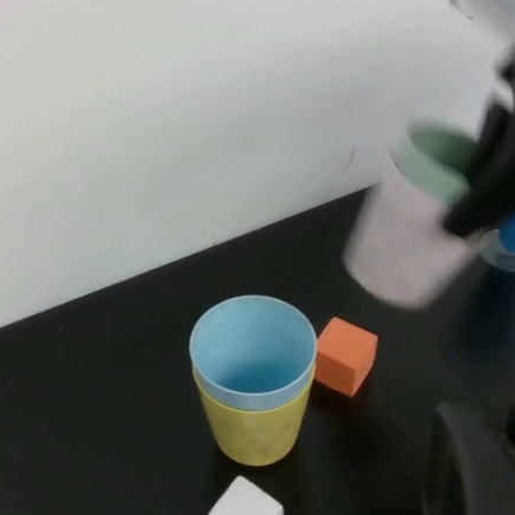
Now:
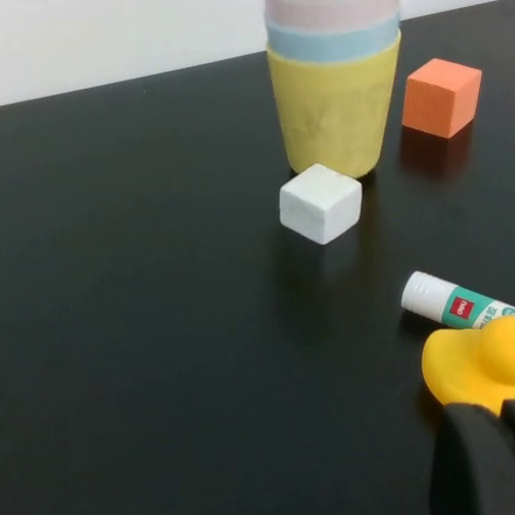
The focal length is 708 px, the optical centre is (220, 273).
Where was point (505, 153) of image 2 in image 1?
[404, 418]
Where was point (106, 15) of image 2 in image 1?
[21, 266]
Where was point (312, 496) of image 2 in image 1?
out of view
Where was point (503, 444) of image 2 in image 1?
on the gripper
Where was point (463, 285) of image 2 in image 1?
out of view
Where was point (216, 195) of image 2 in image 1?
[148, 493]
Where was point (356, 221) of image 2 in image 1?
out of view
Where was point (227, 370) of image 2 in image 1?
out of view
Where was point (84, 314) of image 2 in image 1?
out of view
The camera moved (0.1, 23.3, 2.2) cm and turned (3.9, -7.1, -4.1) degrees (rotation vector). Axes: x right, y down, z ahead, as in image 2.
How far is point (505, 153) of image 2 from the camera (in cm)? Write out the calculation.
Match in image 1: (404, 418)
Lens distortion: small
Without the rotation = (404, 418) rotated by (-3.9, 7.1, 4.1) degrees = (492, 493)
Parallax in y = 493 - 153 = 340 px
Pixels from centre = 493 - 273 = 220 px
Depth = (focal length * move down - pixels from centre * move ahead) / parallax = (708 * 23.3 - 220 * 2.2) / 340 = (16496.4 - 484) / 340 = 16012.4 / 340 = 47.1 cm
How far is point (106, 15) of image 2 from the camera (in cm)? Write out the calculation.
Match in image 1: (21, 266)
Lens distortion: small
Without the rotation = (21, 266) rotated by (-3.9, 7.1, 4.1) degrees = (112, 303)
Parallax in y = 303 - 15 = 288 px
Pixels from centre = 303 - 273 = 30 px
Depth = (focal length * move down - pixels from centre * move ahead) / parallax = (708 * 23.3 - 30 * 2.2) / 288 = (16496.4 - 66) / 288 = 16430.4 / 288 = 57.1 cm
